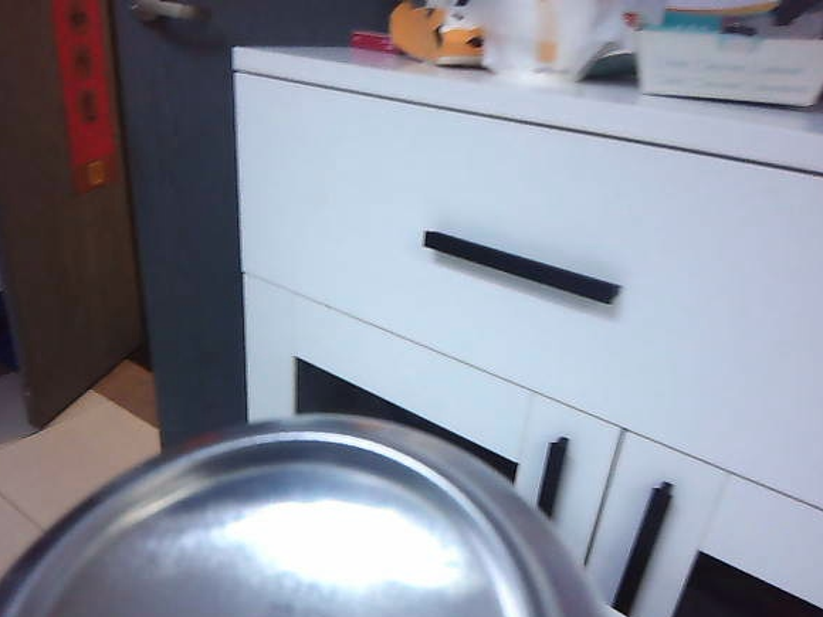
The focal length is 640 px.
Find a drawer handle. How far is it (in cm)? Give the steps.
Pixel: (521, 265)
Edges: (424, 238), (617, 296)
Size in the image = √((617 - 424)² + (296 - 238)²) = 202 px
Physical size ≈ 14.3 cm
Depth = focal length · physical size / size in the image = 640 · 14.3 / 202 = 45.3 cm
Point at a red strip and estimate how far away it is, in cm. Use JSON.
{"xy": [85, 92], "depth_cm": 171.7}
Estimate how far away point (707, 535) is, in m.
0.44
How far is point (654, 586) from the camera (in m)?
0.47
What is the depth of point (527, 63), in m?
0.47
